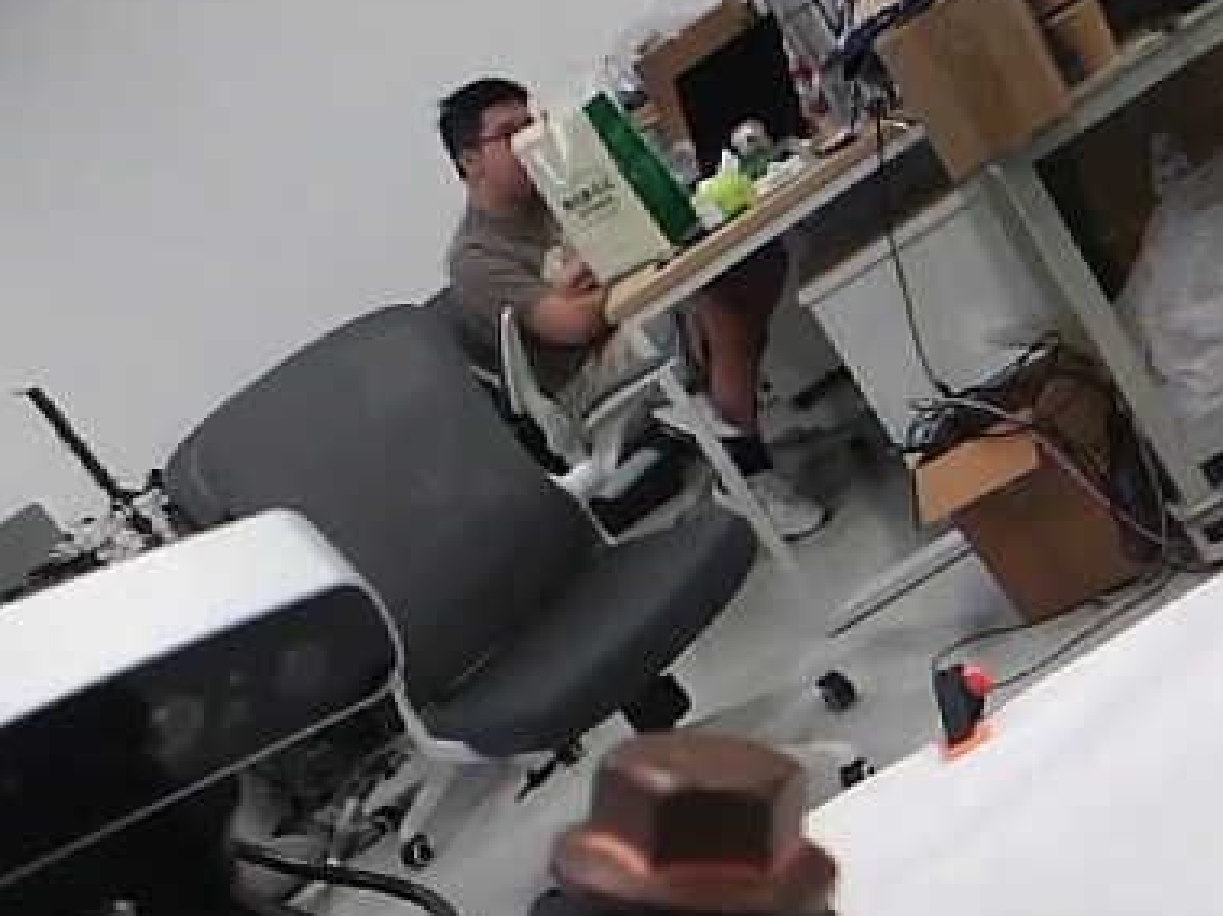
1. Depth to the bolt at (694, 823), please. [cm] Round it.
That's 10 centimeters.
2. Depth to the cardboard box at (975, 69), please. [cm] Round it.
That's 184 centimeters.
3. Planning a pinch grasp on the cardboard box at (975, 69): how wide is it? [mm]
I'd estimate 171 millimeters.
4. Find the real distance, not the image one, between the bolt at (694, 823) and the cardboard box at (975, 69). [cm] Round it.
Estimated: 188 centimeters.
